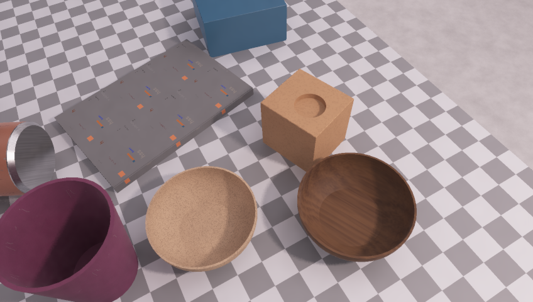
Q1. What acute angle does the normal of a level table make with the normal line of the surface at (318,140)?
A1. ~90°

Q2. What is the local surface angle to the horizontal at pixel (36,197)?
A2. ~82°

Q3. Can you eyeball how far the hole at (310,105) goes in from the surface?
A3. ~0.6 cm

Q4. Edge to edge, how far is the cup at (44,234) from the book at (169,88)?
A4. ~5.0 cm

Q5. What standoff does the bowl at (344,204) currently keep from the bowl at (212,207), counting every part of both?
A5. ~3.7 cm

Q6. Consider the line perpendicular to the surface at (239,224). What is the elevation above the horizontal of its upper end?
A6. ~60°

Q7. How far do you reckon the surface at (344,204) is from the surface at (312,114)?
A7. ~9.6 cm

